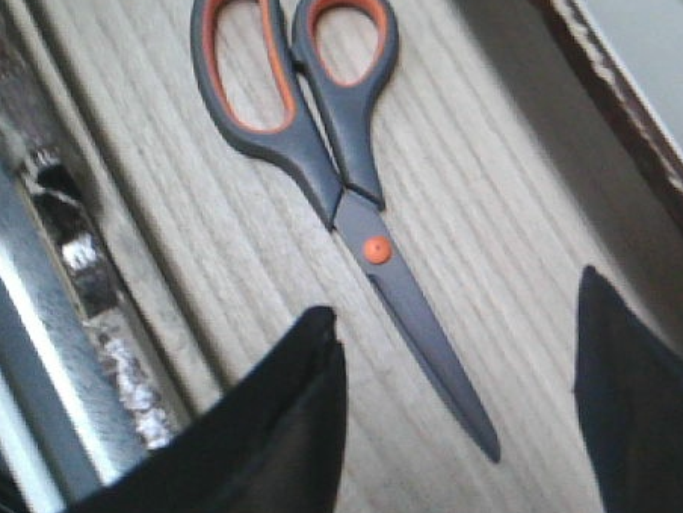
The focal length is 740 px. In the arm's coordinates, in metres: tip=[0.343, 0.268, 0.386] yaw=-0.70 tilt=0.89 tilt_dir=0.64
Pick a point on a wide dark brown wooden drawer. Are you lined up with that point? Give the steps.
Wide dark brown wooden drawer: pixel (156, 109)
Where the gripper would land if lowered straight down: (346, 464)
Offset right in the picture ≈ -0.075 m
Offset up in the picture ≈ 0.113 m
Picture right, in the arm's axes = (cos(yaw), sin(yaw)) = (cos(-0.70), sin(-0.70)) = (0.765, -0.644)
Picture up, in the arm's axes = (-sin(yaw), cos(yaw)) = (0.644, 0.765)
Move = offset right * picture right + offset up * picture up = -0.075 * (0.765, -0.644) + 0.113 * (0.644, 0.765) = (0.015, 0.135) m
Target = tip + move = (0.343, 0.268) + (0.015, 0.135) = (0.358, 0.403) m
Length of the move = sqrt(0.015^2 + 0.135^2) = 0.136 m
Lined up (within 0.02 m)? 0.136 >= 0.02, so no
